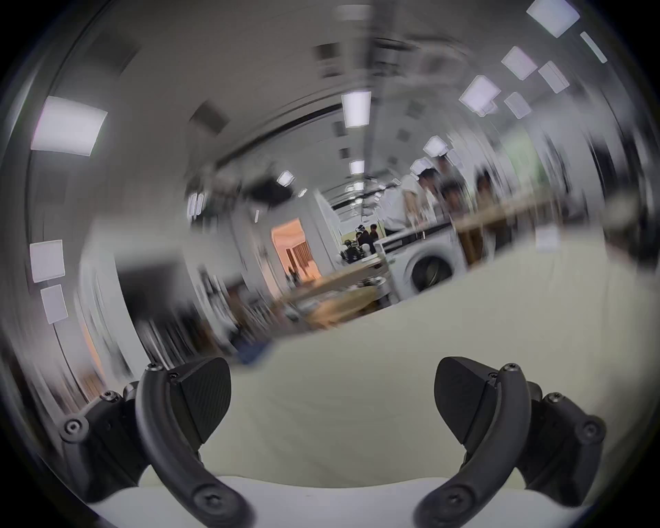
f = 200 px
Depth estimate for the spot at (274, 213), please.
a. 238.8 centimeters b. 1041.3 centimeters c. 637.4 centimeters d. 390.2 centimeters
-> c
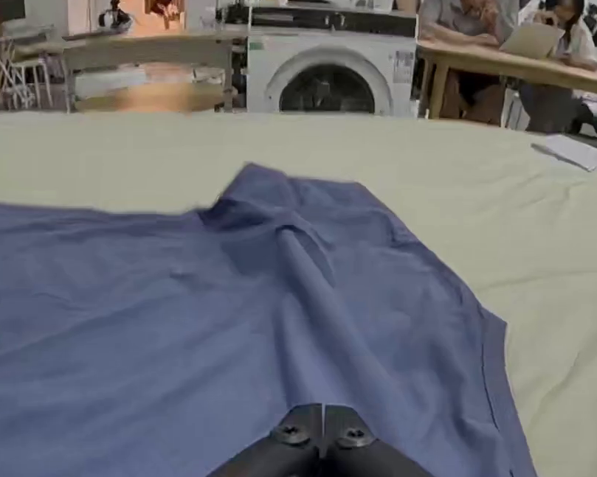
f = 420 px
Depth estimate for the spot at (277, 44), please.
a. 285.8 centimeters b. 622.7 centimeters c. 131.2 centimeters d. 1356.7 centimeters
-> c
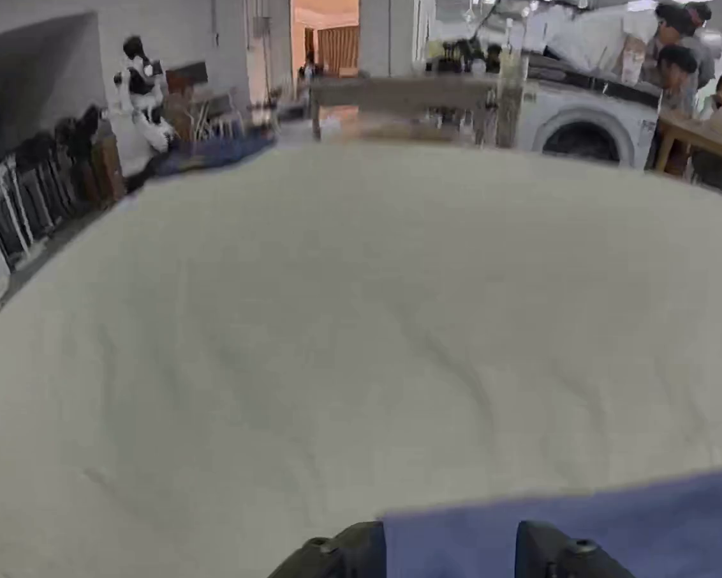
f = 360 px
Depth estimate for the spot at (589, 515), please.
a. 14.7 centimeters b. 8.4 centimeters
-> a
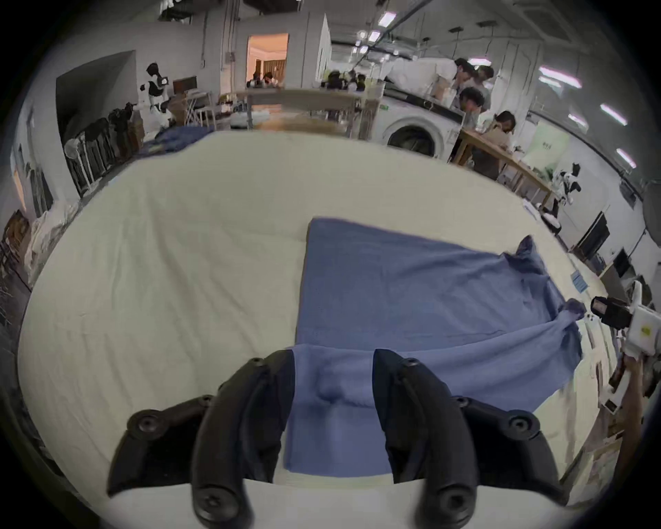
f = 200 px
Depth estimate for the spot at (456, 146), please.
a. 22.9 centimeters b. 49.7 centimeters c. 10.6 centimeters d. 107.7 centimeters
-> d
